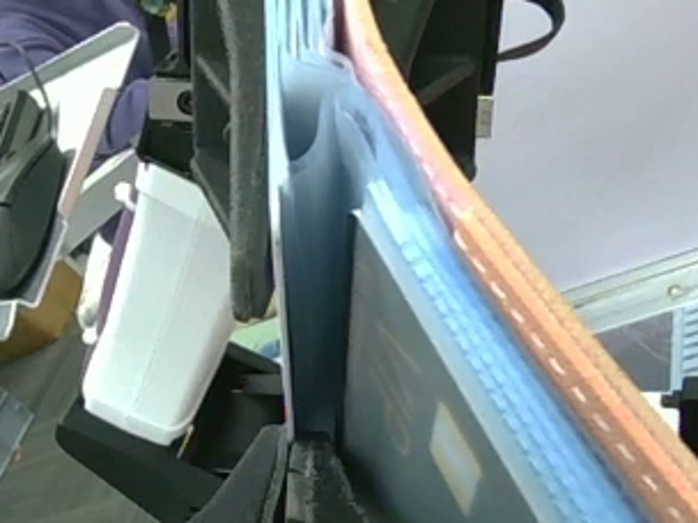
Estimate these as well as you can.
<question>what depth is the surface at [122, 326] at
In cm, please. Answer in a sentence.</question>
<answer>The range from the camera to the surface at [122, 326] is 42.8 cm.</answer>
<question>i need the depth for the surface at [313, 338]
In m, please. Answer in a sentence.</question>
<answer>Along the camera's viewing axis, the surface at [313, 338] is 0.127 m out.</answer>
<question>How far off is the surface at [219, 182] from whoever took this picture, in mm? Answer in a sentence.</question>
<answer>The surface at [219, 182] lies at roughly 210 mm from the camera.</answer>
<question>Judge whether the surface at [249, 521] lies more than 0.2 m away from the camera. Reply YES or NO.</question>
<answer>NO</answer>
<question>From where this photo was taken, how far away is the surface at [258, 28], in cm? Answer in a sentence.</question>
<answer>Relative to the camera, the surface at [258, 28] sits at a depth of 16.8 cm.</answer>
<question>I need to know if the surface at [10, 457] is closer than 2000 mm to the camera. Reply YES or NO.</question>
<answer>NO</answer>
